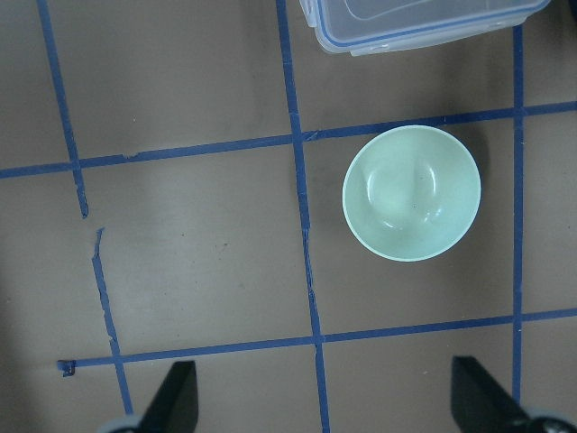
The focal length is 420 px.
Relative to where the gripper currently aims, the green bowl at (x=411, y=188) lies 12.0 cm right and 5.4 cm up.
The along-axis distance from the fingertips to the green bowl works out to 30.7 cm.
